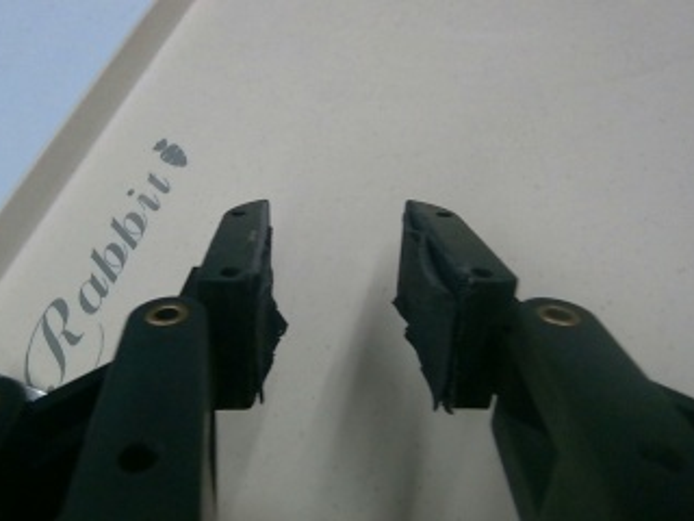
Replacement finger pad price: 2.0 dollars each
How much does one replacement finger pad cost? One replacement finger pad costs 2.0 dollars.
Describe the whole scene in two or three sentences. A dark two-fingered gripper reaches over a plain, pale surface with nothing between its open jaws. The word "Rabbit" is printed in decorative script on the left, with a small grey emblem at its end. A raised edge runs along the upper left, with a light blue area beyond it.
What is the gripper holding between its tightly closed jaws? The jaws are actually open, and there is nothing between them.
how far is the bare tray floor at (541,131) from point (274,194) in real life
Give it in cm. 9 centimetres
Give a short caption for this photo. Open gripper above an empty pale surface
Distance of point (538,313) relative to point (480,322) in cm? 1 centimetre
